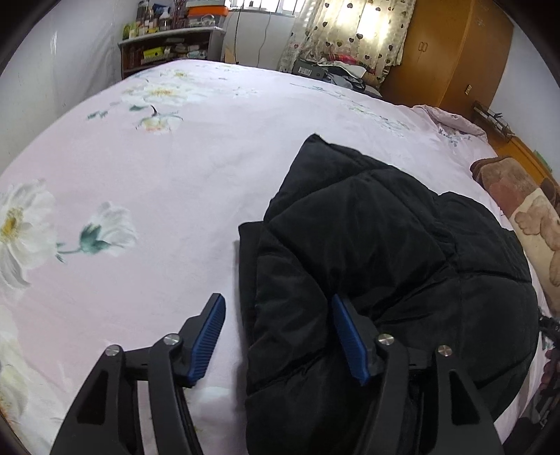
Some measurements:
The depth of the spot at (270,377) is 8.8 centimetres.
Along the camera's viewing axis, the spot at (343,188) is 12.3 centimetres out.
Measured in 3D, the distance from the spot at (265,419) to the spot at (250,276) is 9.6 centimetres.
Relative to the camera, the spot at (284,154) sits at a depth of 28.5 centimetres.
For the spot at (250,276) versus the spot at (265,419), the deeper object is the spot at (250,276).
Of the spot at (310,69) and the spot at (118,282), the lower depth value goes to the spot at (118,282).
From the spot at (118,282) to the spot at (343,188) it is 17.1 centimetres.
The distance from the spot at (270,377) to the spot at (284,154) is 27.2 centimetres.
